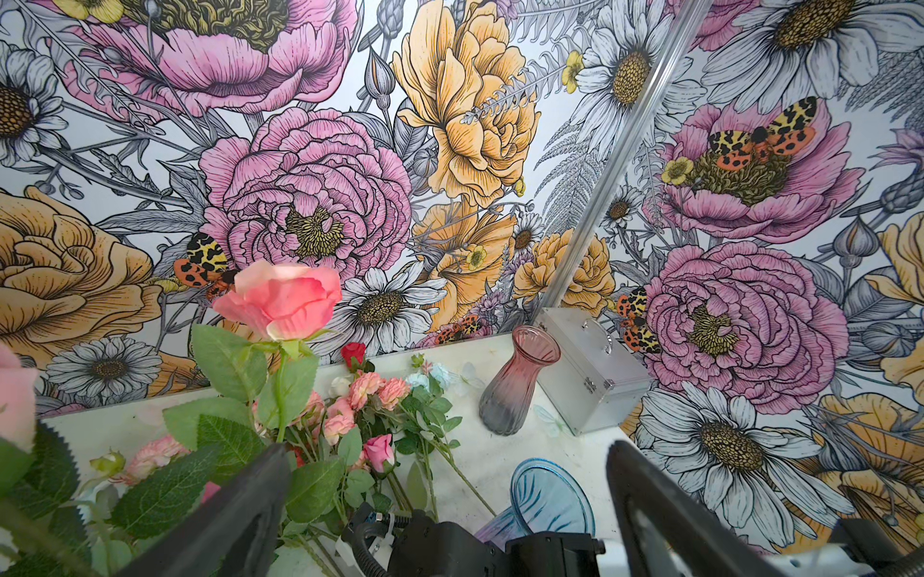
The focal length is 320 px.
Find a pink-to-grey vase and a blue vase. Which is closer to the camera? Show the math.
Pink-to-grey vase: pixel (505, 397), depth ≈ 66.8 cm
Blue vase: pixel (550, 506), depth ≈ 41.0 cm
Compare the depths: 41.0 < 66.8
Closer: blue vase
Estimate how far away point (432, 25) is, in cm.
49.4
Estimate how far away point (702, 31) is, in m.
0.696
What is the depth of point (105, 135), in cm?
38.3
